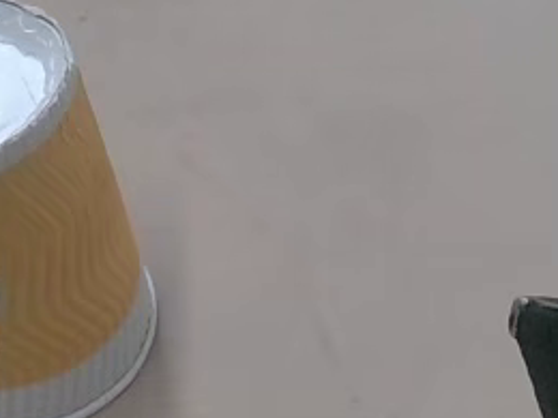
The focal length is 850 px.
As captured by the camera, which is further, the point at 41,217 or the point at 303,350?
the point at 303,350

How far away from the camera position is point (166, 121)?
0.28 metres

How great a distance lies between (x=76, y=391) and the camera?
0.20 metres

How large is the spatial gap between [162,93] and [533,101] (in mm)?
122

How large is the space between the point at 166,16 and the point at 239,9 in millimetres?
27

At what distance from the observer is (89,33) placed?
1.003 ft

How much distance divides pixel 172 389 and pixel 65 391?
2.7cm

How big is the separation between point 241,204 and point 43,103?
0.10 metres

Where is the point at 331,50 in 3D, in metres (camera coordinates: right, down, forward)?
(0.018, -0.055, 0.302)

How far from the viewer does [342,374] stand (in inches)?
8.52

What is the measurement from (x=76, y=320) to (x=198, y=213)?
6.8 centimetres

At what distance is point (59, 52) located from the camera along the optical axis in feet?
0.58

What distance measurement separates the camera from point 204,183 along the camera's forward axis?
0.848 ft

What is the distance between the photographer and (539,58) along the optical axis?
0.994ft

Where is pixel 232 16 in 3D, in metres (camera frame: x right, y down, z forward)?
(-0.017, -0.070, 0.314)

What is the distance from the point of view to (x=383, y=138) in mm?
274

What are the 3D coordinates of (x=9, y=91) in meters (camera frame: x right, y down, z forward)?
(-0.055, -0.024, 0.170)

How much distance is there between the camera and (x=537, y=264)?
0.24 m

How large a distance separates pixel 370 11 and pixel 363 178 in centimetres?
8.5
